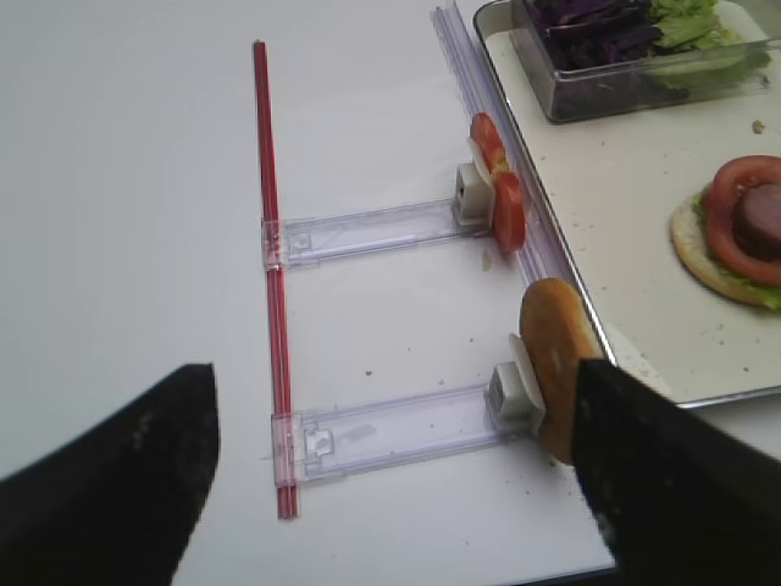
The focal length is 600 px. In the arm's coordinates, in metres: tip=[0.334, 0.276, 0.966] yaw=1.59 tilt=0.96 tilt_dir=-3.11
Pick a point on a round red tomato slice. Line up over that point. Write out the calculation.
Round red tomato slice: pixel (741, 173)
Spot straight below the gripper: (398, 558)
Offset right in the picture ≈ 0.219 m
Offset up in the picture ≈ 0.213 m
Picture right, in the arm's axes = (cos(yaw), sin(yaw)) = (cos(1.59), sin(1.59)) = (-0.019, 1.000)
Picture up, in the arm's axes = (-sin(yaw), cos(yaw)) = (-1.000, -0.019)
Move = offset right * picture right + offset up * picture up = 0.219 * (-0.019, 1.000) + 0.213 * (-1.000, -0.019) = (-0.217, 0.215) m
Target = tip + move = (0.334, 0.276) + (-0.217, 0.215) = (0.117, 0.491) m
Distance to move = sqrt((-0.217)^2 + 0.215^2) = 0.305 m
Lined up before the move (within 0.02 m)? 0.305 >= 0.02, so no
